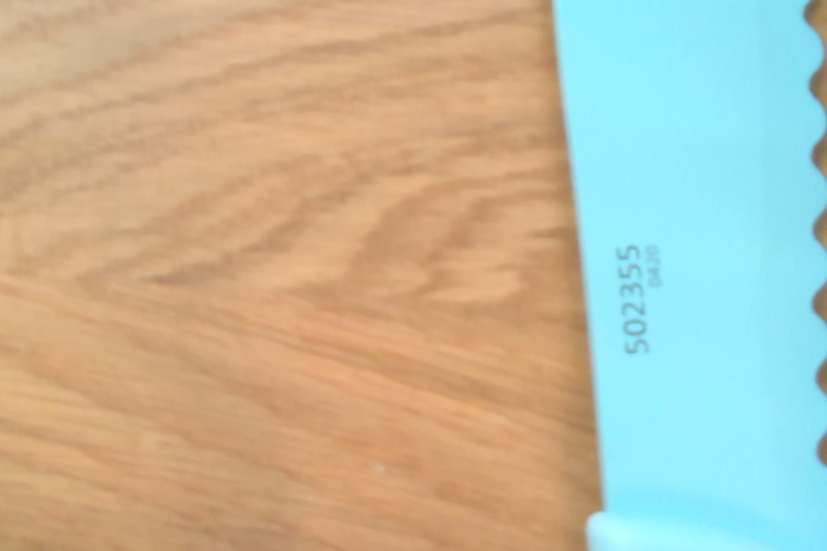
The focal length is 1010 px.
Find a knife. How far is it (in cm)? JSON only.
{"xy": [697, 225], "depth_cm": 13.6}
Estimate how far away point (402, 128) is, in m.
0.14
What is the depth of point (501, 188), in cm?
14.2
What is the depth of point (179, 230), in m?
0.14
